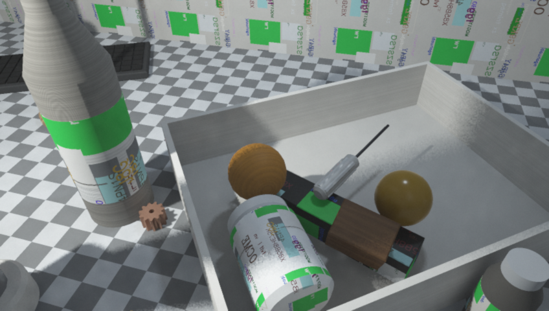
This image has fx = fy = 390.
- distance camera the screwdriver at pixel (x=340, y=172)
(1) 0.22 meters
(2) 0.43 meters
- 2
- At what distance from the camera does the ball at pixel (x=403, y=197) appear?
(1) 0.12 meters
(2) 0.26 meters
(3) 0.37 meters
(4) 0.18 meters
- 3
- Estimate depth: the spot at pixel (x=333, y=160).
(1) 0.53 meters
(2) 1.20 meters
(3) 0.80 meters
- 1
